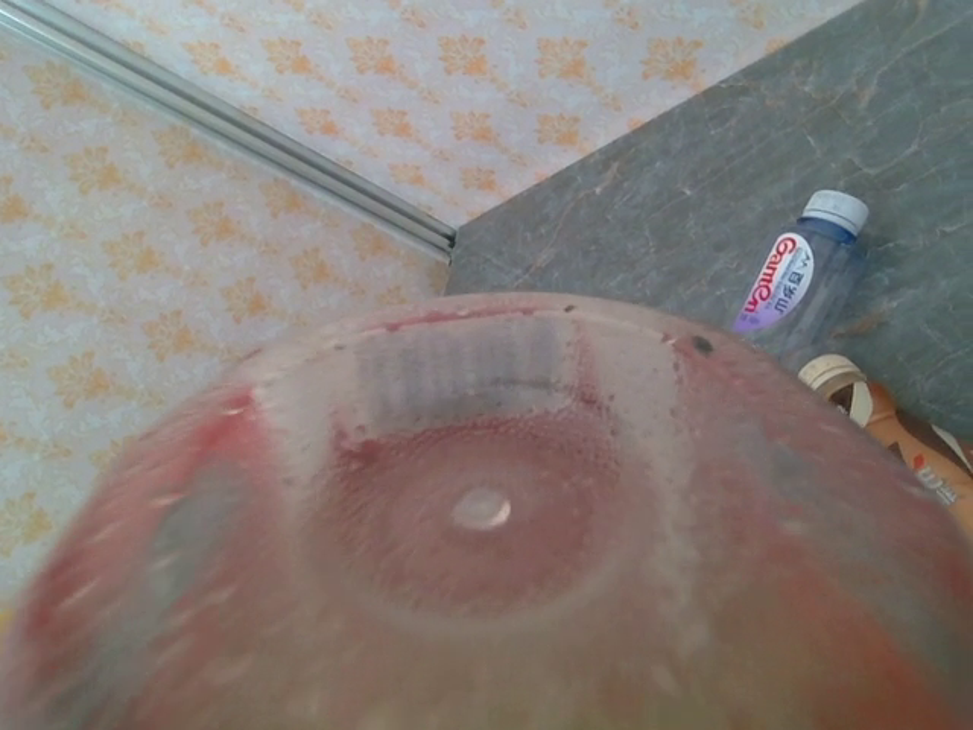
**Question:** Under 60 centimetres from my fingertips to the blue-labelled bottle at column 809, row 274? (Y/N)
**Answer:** Y.

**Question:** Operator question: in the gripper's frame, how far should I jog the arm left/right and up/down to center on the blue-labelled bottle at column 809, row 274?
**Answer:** Right: 17.3 centimetres, down: 2.7 centimetres.

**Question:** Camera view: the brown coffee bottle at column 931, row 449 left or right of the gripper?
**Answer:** Right.

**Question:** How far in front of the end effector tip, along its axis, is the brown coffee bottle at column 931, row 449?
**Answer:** About 14.2 centimetres.

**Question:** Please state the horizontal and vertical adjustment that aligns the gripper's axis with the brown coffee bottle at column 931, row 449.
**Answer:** Right: 18.8 centimetres, down: 7.3 centimetres.

